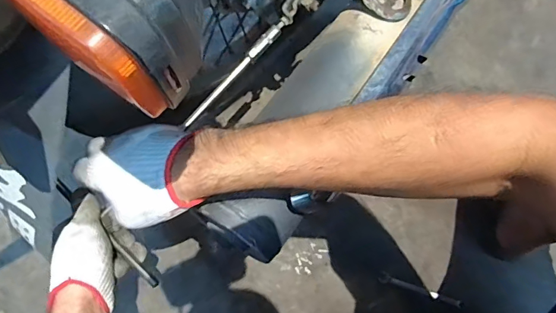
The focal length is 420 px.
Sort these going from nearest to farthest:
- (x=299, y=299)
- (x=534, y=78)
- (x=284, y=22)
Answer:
(x=284, y=22) → (x=299, y=299) → (x=534, y=78)

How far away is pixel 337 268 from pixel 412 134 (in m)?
0.530

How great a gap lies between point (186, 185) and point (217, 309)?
48.1 centimetres

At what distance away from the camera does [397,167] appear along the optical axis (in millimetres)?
268

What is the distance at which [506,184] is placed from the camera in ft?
0.862

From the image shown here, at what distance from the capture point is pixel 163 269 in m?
0.737

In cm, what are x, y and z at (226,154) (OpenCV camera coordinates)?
(-3.7, -0.2, 30.4)

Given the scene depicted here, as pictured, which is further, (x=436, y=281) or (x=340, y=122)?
(x=436, y=281)

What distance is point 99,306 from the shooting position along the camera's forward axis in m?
0.407

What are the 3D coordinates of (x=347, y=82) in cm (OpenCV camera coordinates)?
(7.1, -7.5, 41.6)

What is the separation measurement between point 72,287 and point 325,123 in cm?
27.8

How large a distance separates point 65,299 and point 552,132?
0.400m

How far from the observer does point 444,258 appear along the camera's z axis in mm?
750

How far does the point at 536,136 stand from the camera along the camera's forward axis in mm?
231

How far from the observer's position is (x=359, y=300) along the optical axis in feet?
2.405

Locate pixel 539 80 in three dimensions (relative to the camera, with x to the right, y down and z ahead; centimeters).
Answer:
(53.4, -15.5, 82.1)

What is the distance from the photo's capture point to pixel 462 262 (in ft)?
2.449

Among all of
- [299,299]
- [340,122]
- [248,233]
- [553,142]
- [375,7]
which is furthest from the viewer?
[299,299]

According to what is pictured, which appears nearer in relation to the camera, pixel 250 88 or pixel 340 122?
pixel 340 122

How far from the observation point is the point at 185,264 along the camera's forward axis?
2.442 feet

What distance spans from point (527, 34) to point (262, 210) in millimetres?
789

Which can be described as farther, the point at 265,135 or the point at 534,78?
the point at 534,78

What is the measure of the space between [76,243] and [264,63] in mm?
487
